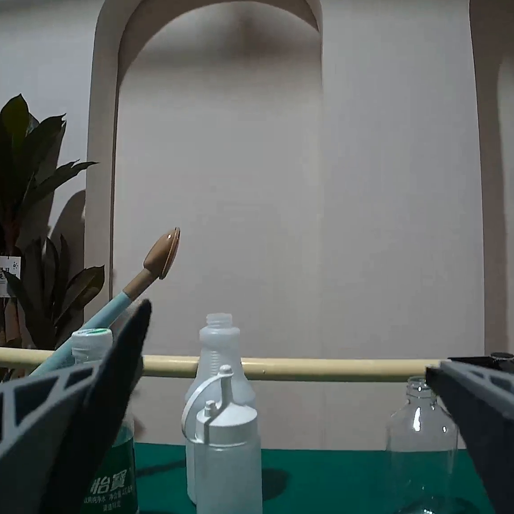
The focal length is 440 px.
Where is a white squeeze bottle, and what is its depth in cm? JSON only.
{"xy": [229, 478], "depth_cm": 30.8}
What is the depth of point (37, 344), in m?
1.312
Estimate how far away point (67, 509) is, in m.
0.077
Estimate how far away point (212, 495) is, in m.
0.307
